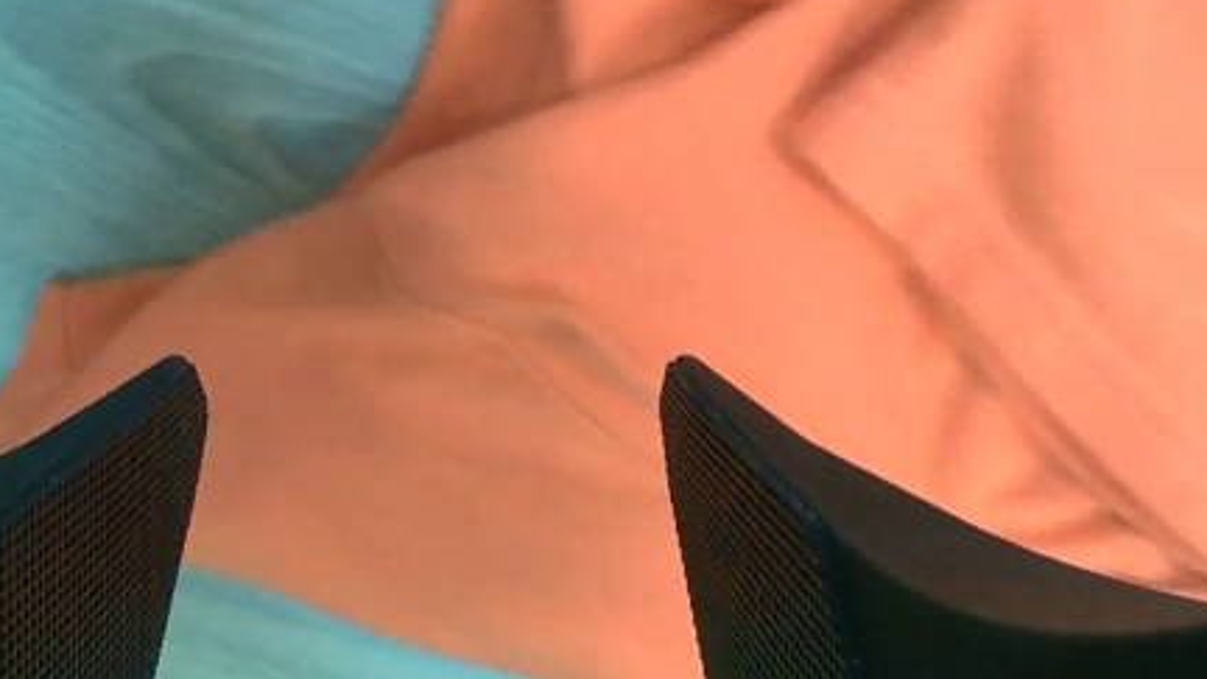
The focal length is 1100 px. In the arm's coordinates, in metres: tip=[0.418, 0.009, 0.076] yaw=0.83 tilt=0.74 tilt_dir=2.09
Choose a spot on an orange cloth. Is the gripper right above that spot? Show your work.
Orange cloth: pixel (870, 74)
Where the gripper would land: (354, 278)
Offset right in the picture ≈ 0.105 m
Offset up in the picture ≈ 0.036 m
Picture right, in the arm's axes = (cos(yaw), sin(yaw)) = (cos(0.83), sin(0.83)) = (0.675, 0.738)
Picture up, in the arm's axes = (-sin(yaw), cos(yaw)) = (-0.738, 0.675)
Move = offset right * picture right + offset up * picture up = 0.105 * (0.675, 0.738) + 0.036 * (-0.738, 0.675) = (0.044, 0.102) m
Target = tip + move = (0.418, 0.009) + (0.044, 0.102) = (0.462, 0.111) m
Distance to move = sqrt(0.044^2 + 0.102^2) = 0.111 m
Lined up (within 0.02 m)? 0.111 >= 0.02, so no
